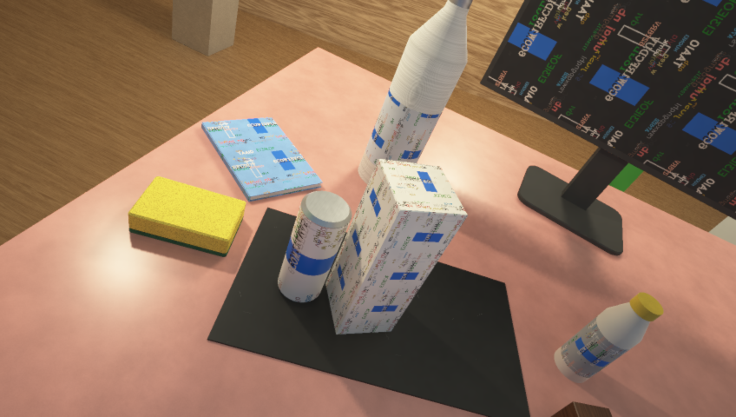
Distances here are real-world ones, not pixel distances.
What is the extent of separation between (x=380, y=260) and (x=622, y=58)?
1.949 feet

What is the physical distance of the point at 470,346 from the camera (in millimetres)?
525

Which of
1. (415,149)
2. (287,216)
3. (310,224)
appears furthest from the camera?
(415,149)

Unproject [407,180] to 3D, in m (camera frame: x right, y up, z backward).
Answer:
(0.036, 0.026, -0.387)

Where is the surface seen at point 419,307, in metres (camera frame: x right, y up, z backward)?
(0.067, -0.127, -0.544)

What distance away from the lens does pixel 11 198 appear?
1.532 meters

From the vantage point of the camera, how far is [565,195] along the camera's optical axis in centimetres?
86.4

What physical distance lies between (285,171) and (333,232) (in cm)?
25.9

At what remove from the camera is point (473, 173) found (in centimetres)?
84.4

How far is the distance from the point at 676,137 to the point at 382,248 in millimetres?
636

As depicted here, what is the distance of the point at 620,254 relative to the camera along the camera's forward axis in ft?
2.591

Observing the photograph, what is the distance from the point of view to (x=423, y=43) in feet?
1.827

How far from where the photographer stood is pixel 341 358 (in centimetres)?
45.6

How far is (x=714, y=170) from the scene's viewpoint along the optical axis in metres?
0.720

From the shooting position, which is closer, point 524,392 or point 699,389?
point 524,392

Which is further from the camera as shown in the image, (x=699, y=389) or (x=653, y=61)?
(x=653, y=61)

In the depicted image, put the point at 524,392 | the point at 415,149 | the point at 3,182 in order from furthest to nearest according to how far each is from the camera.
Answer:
the point at 3,182, the point at 415,149, the point at 524,392

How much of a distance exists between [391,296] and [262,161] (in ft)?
1.038

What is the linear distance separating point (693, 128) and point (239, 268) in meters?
0.754

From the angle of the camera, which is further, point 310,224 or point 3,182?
point 3,182

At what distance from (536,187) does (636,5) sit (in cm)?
35.1

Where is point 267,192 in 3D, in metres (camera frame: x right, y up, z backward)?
(-0.142, 0.023, -0.596)

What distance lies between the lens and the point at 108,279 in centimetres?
43.9
